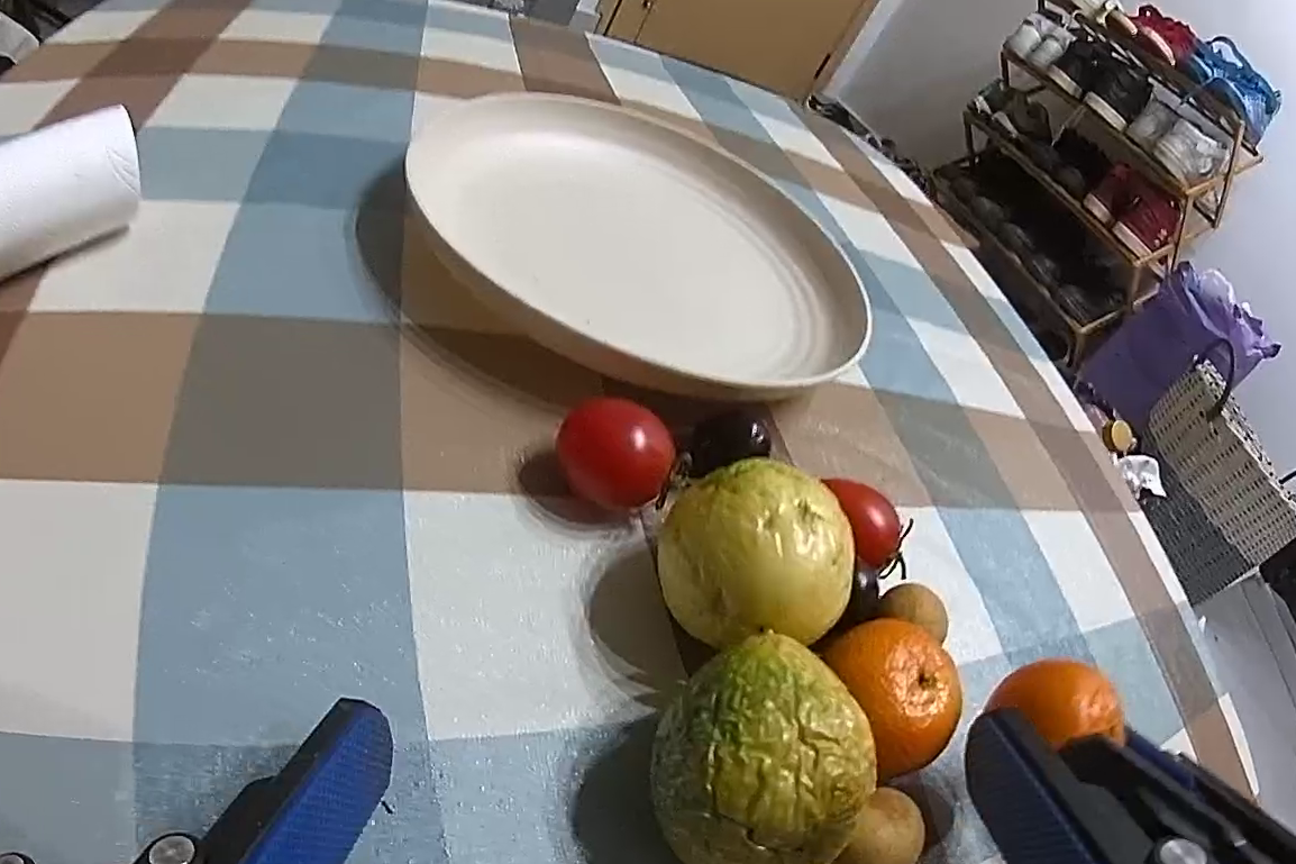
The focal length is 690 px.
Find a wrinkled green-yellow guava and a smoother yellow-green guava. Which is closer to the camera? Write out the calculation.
Wrinkled green-yellow guava: at (764, 758), depth ≈ 14.0 cm
Smoother yellow-green guava: at (755, 551), depth ≈ 17.4 cm
Depths: 14.0 < 17.4
Answer: wrinkled green-yellow guava
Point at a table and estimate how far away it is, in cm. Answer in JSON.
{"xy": [135, 520], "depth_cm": 14.9}
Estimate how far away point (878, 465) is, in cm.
30.7
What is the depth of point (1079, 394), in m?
1.049
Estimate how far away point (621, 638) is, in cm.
20.0
